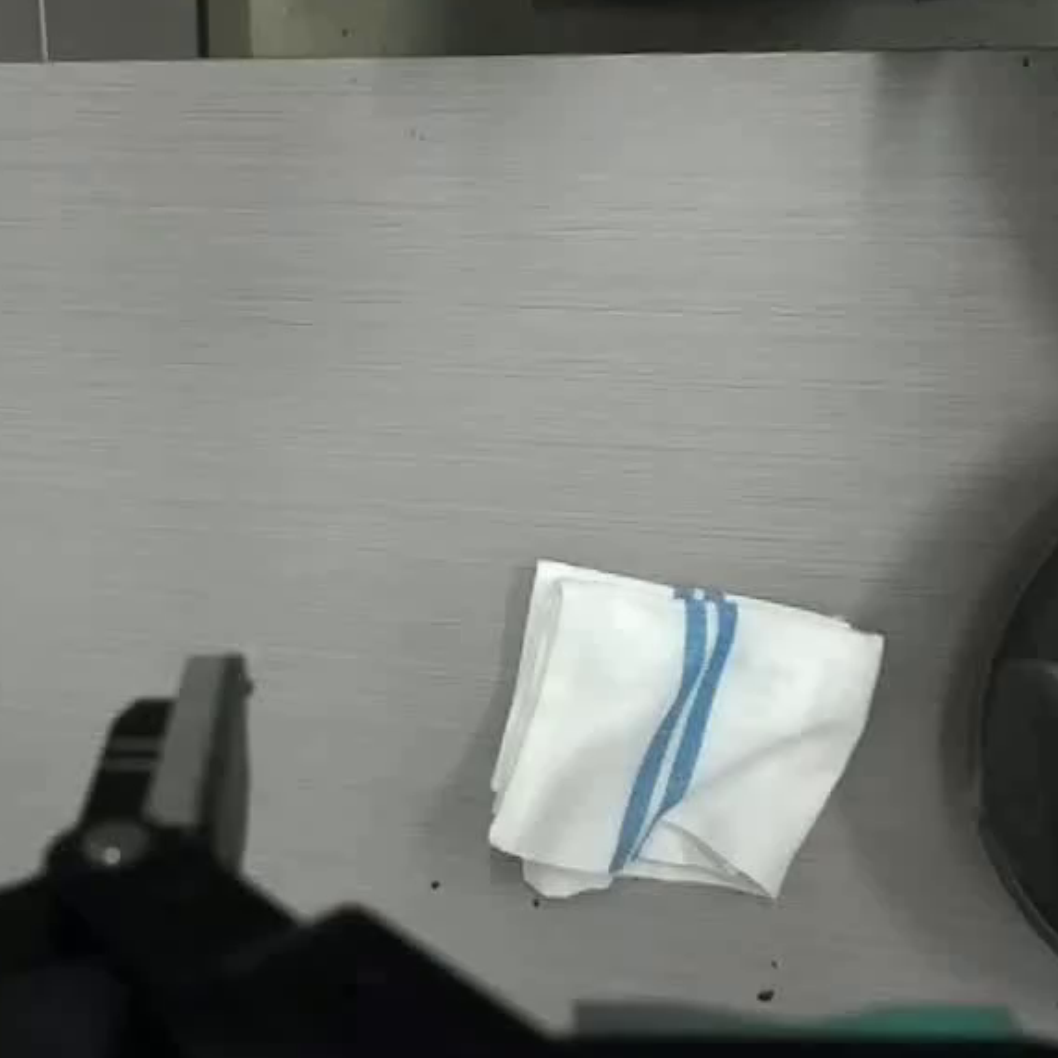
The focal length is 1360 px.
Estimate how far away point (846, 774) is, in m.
0.670
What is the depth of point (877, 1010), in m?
0.701
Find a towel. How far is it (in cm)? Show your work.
Location: (690, 690)
Endpoints: (508, 717), (832, 785)
Size in pixels = sqrt((832 - 508)^2 + (785 - 717)^2) = 331 px
Actual size ≈ 16.2 cm
Depth = focal length * actual size / size in pixels = 1360 * 16.2 / 331 = 66.6 cm
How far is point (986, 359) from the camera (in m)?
0.604
